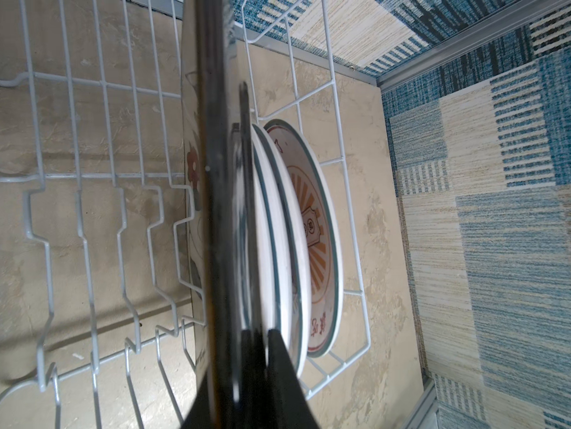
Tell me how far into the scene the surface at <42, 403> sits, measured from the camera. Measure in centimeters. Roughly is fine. 17 centimeters
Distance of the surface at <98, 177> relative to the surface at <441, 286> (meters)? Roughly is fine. 0.73 meters
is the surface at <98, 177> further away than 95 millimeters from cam yes
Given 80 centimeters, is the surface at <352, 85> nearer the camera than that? yes
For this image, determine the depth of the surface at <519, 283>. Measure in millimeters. 553 millimeters
